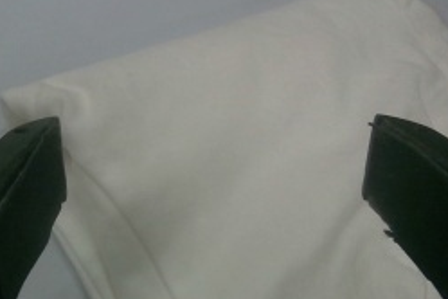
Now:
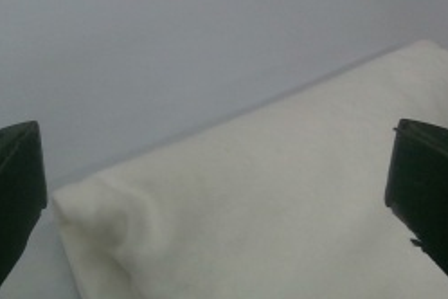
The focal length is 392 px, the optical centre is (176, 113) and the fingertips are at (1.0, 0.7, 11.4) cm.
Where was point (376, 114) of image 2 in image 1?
[300, 37]
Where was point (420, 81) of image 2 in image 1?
[342, 11]
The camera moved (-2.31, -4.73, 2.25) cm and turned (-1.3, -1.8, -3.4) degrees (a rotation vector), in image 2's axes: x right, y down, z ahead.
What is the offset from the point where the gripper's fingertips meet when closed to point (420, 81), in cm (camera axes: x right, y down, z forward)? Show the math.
Same point in image 1: (342, 11)
Lens distortion: small
With the camera's turn undone = (342, 11) rotated by (1.3, 1.8, 3.4) degrees = (364, 11)
Parallax in y = 11 - 81 = -70 px
Pixels from centre = 11 - 113 = -102 px
Depth = (focal length · move down - pixels from centre · move ahead) / parallax = (392 · (-4.73) - (-102) · 2.25) / (-70) = (-1854.16 - (-229.5)) / (-70) = -1624.66 / (-70) = 23.2 cm
Right of the camera = (x - centre x) · depth / focal length = (420 - 176) · 23.2 / 392 = 14.4 cm
Down from the camera = (y - centre y) · depth / focal length = (81 - 113) · 23.2 / 392 = -1.9 cm
From the fingertips = (right, down, depth) - fingertips = (14.4, -1.9, 23.2) - (1.0, 0.7, 11.4) = (13.4, -2.6, 11.8) cm
Between the fingers? no
